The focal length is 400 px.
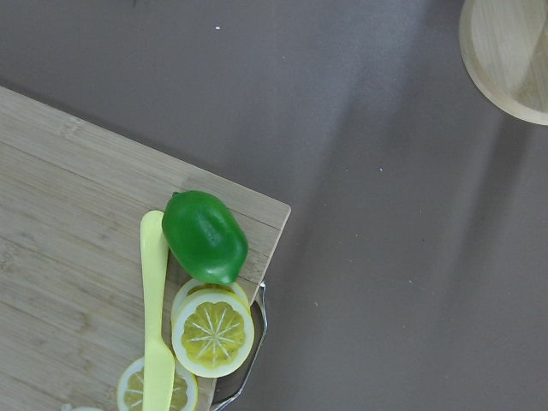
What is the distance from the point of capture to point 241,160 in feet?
1.061

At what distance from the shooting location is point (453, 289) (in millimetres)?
310

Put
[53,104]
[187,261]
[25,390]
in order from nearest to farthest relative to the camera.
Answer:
[187,261] → [25,390] → [53,104]

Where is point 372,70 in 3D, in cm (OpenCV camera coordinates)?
(8.0, -11.1, 32.9)

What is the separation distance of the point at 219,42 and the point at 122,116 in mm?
103

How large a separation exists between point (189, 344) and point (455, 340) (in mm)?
202

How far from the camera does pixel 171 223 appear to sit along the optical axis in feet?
0.871

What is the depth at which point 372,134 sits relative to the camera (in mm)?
323

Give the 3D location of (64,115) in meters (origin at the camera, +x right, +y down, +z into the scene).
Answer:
(-0.170, -0.072, 0.319)

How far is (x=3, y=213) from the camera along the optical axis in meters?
0.313

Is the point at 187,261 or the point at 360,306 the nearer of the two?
the point at 187,261

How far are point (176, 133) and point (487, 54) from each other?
0.849 feet

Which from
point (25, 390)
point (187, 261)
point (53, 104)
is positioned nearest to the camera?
point (187, 261)

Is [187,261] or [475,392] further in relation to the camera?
[475,392]

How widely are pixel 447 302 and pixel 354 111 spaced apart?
16.9cm

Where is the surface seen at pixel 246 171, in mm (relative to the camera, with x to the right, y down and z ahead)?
(-24, -27, 322)

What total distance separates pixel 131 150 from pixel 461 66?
278 millimetres

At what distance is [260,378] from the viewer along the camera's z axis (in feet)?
1.006

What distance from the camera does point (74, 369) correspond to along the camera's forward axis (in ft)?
0.975

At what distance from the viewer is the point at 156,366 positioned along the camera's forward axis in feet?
0.939

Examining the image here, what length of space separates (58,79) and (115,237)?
0.480ft

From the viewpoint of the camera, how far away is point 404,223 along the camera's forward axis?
1.037 ft
